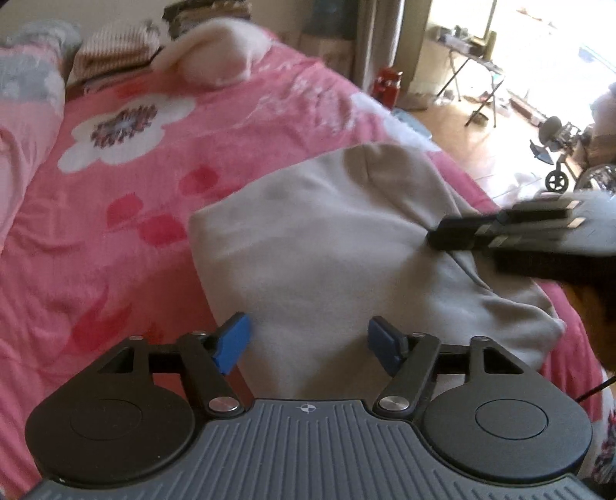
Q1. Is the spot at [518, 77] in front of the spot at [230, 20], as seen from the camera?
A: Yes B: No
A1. B: No

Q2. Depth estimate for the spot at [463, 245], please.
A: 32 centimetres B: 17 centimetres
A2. B: 17 centimetres

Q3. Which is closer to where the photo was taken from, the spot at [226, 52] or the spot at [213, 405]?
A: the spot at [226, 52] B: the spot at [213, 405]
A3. B: the spot at [213, 405]

